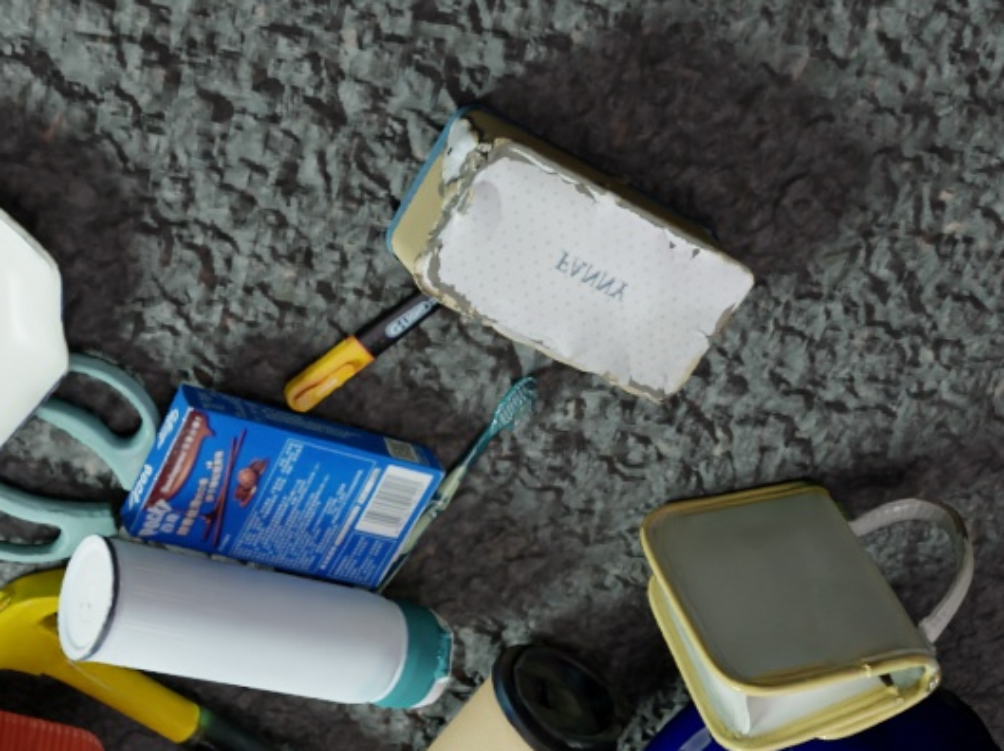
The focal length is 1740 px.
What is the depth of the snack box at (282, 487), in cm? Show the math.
Edges: (147, 456), (413, 527)
Physical size across the line of sight ≈ 14.7 cm
Size in the image = √((413 − 147)² + (527 − 456)²) = 275 px
Distance = focal length × physical size ÷ size in the image = 1740 × 14.7 ÷ 275 = 93.0 cm
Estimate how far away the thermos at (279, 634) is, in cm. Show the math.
Edges: (58, 592), (453, 659)
Physical size across the line of sight ≈ 22.0 cm
Size in the image = √((453 − 58)² + (659 − 592)²) = 401 px
Distance = focal length × physical size ÷ size in the image = 1740 × 22.0 ÷ 401 = 95.5 cm
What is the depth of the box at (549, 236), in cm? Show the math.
Edges: (412, 179), (711, 344)
Physical size across the line of sight ≈ 16.8 cm
Size in the image = √((711 − 412)² + (344 − 179)²) = 342 px
Distance = focal length × physical size ÷ size in the image = 1740 × 16.8 ÷ 342 = 85.5 cm
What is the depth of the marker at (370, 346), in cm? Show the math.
Edges: (286, 405), (428, 295)
Physical size across the line of sight ≈ 9.3 cm
Size in the image = √((428 − 286)² + (405 − 295)²) = 180 px
Distance = focal length × physical size ÷ size in the image = 1740 × 9.3 ÷ 180 = 89.9 cm
